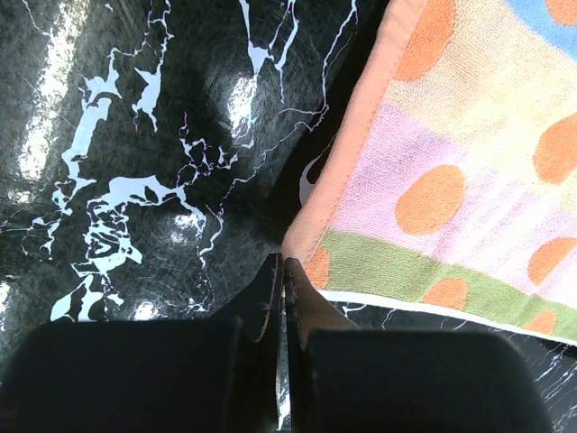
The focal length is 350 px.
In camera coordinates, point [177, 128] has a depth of 14 centimetres.
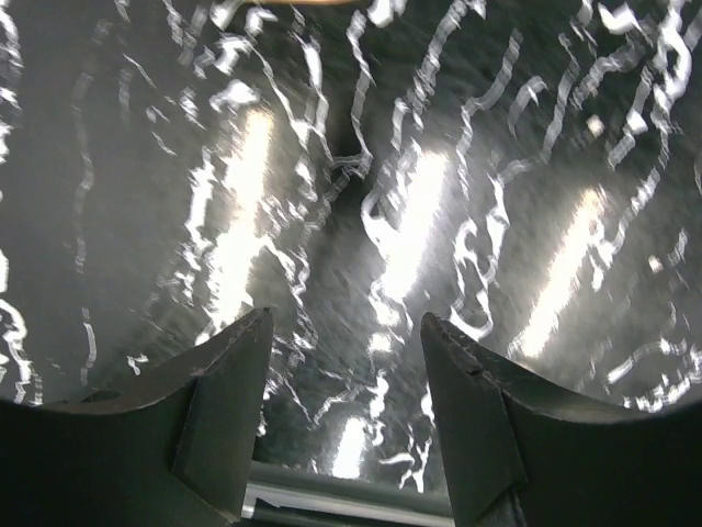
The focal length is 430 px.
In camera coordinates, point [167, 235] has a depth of 23 centimetres.
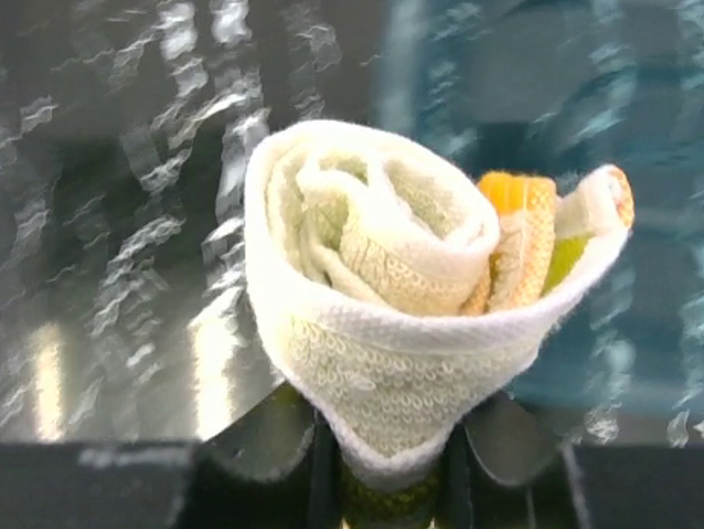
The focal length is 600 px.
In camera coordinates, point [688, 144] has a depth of 32 centimetres.
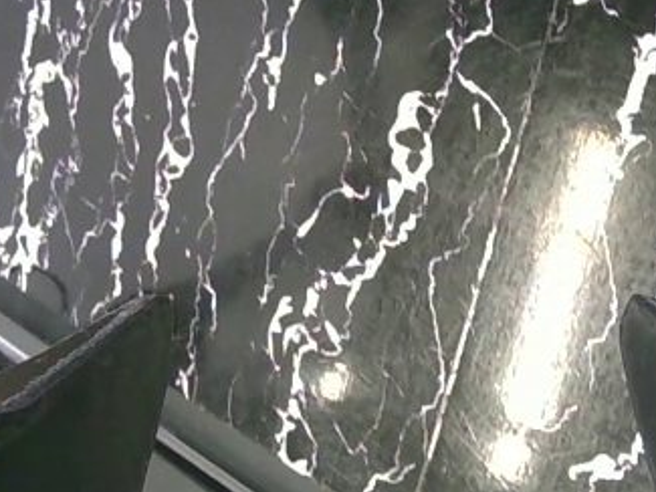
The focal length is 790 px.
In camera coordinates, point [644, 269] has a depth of 29 centimetres.
